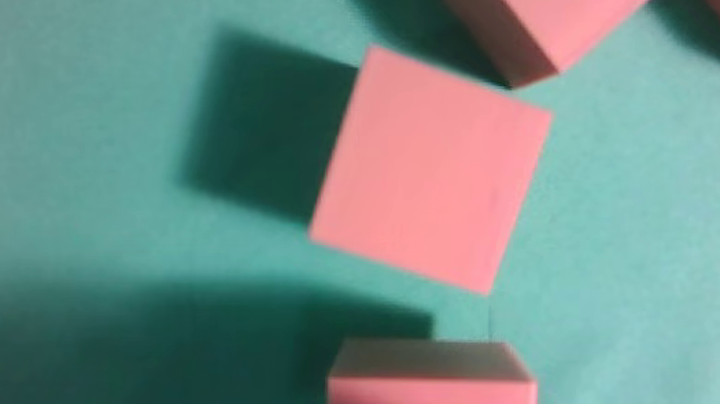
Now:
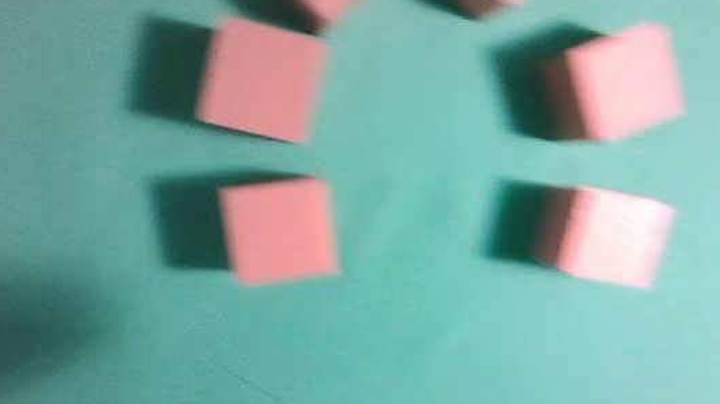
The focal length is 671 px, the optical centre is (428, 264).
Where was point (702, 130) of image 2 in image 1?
out of view
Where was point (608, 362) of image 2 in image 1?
out of view
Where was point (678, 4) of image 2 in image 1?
out of view
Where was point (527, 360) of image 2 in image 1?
out of view
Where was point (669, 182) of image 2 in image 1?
out of view
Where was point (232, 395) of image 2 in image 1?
out of view
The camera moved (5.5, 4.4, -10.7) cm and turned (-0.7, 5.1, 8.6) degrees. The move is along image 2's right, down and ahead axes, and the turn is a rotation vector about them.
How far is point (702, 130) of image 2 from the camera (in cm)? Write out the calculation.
In image 1: out of view, so can't triangulate
Estimated depth: about 28.9 cm
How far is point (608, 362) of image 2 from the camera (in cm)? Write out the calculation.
In image 1: out of view, so can't triangulate
Estimated depth: about 29.5 cm
